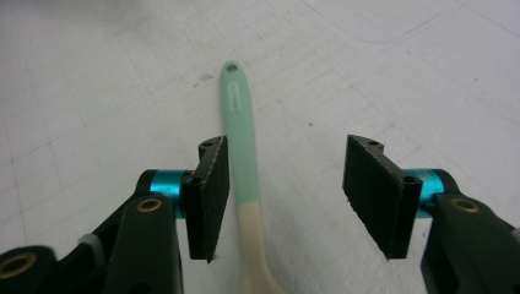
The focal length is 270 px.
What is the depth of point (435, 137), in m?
0.16
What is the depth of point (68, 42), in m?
0.22
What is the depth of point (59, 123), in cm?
18.2
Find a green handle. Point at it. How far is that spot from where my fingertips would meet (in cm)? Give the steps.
Where the fingertips would meet: at (281, 161), depth ~ 11.2 cm
Green handle: at (236, 91), depth ~ 18.4 cm
Forward = object depth - fingertip depth = 18.4 - 11.2 = 7.2 cm
Right of the fingertips ~ -2.6 cm
Down from the fingertips ~ -4.5 cm
Straight-line distance = sqrt(forward**2 + right**2 + down**2) = sqrt(7.2**2 + (-2.6)**2 + (-4.5)**2) = 8.9 cm
